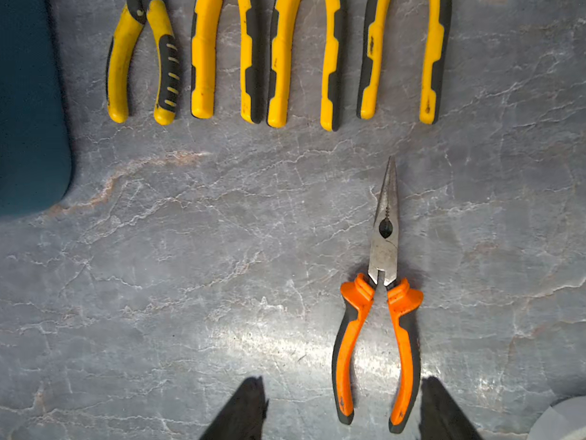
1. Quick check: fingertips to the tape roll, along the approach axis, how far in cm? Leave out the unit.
5.3
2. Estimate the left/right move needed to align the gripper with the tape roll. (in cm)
13.9 right
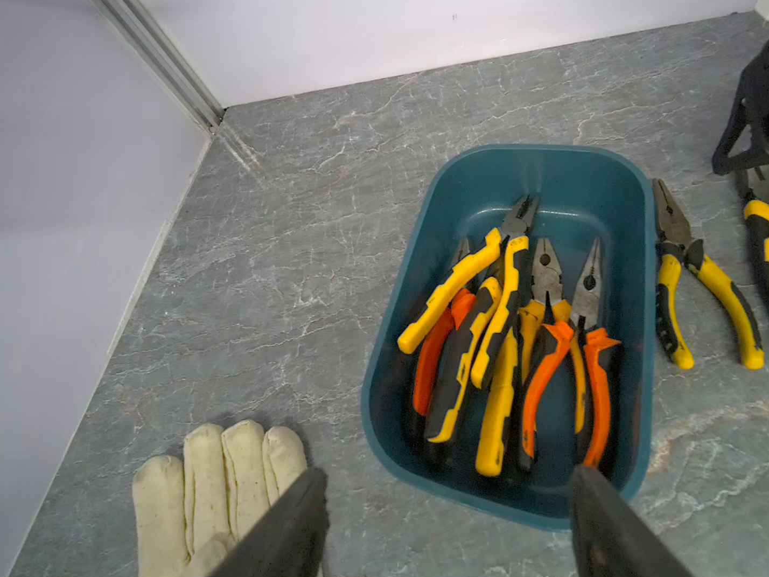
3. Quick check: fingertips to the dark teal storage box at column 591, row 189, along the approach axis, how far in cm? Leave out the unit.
24.2
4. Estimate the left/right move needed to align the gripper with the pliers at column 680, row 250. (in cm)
18.9 right
